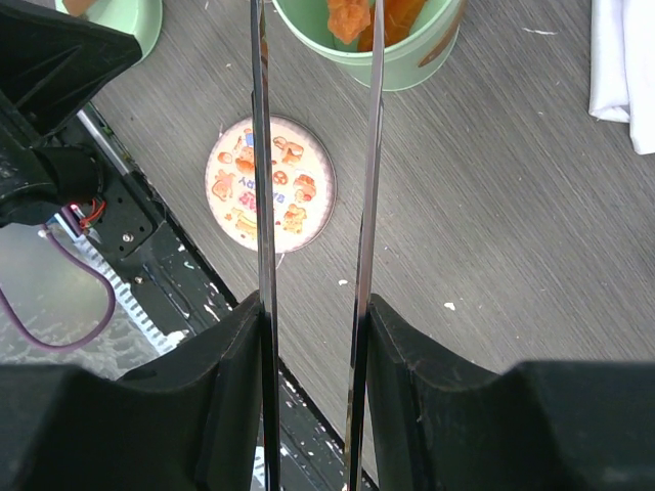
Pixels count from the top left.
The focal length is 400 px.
> Depth-wise, point (417, 383) or point (500, 95): which comes first? Reply in plain English.
Should be point (417, 383).
> For this image, is point (73, 335) less than 20 centimetres away from the camera? Yes or no?
no
> Who's closer to the camera, point (77, 361) or point (418, 233)? Reply in plain English.
That would be point (418, 233).
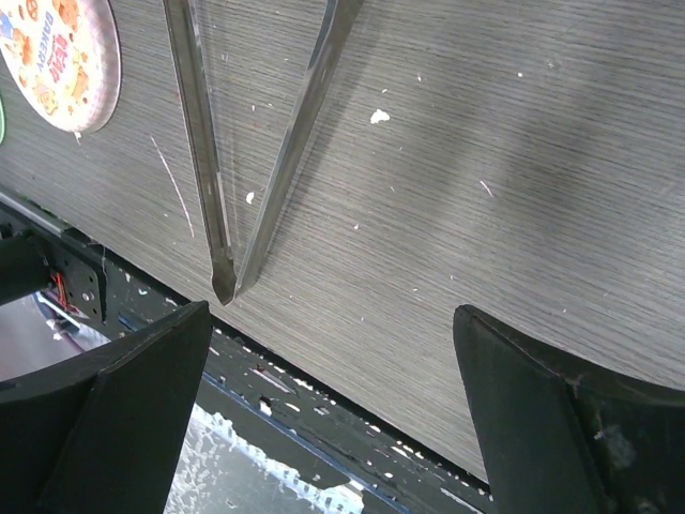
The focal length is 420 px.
> Depth-wise, point (204, 155) or point (487, 237): which comes first? Reply in plain English.
Should be point (487, 237).
> For this image, is point (291, 222) less than 60 centimetres away from the camera? Yes or no?
yes
> Who's closer to the camera, point (517, 130) or point (127, 23)? Reply in plain English.
That would be point (517, 130).
